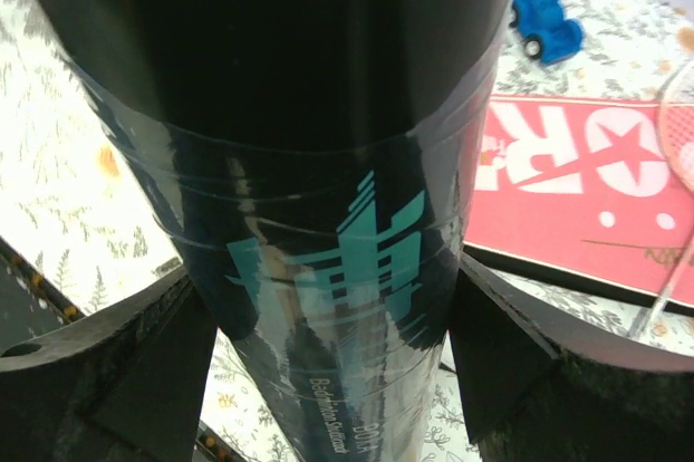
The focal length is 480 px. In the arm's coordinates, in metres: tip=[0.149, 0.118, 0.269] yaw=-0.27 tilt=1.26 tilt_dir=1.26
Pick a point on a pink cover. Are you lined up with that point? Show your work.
Pink cover: pixel (587, 210)
Where the gripper would land if lowered straight down: (297, 343)
Error right in the image: about 0.279 m
Error up in the image: about 0.125 m
Image right, in the arm's axes = (cos(yaw), sin(yaw)) = (cos(-0.27), sin(-0.27)) = (0.964, -0.267)
Image up, in the arm's axes = (-sin(yaw), cos(yaw)) = (0.267, 0.964)
Move = error right * image right + error up * image up = 0.279 * (0.964, -0.267) + 0.125 * (0.267, 0.964) = (0.302, 0.046) m
Goal = tip + move = (0.149, 0.118) + (0.302, 0.046) = (0.451, 0.164) m
Length of the move = sqrt(0.302^2 + 0.046^2) = 0.305 m
Lined up (within 0.02 m)? 0.305 >= 0.02, so no
